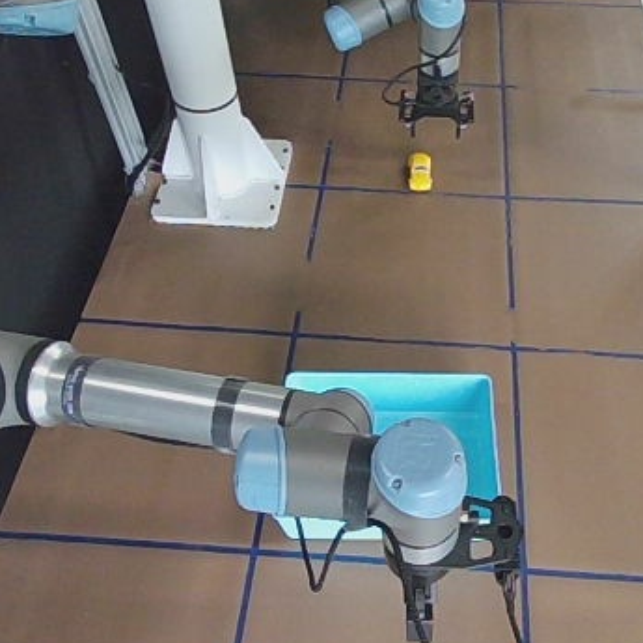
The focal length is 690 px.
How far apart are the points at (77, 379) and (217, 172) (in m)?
0.768
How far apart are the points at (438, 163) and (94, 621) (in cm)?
110.9
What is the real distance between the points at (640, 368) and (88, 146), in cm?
120.2
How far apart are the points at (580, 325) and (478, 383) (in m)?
0.290
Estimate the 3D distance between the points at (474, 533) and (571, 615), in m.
0.405
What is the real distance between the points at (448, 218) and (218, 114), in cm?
49.3
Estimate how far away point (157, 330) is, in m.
1.262
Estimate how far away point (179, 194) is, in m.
1.444
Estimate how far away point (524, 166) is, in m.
1.522
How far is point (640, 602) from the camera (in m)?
0.981
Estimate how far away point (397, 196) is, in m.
1.462
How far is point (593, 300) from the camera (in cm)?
130.4
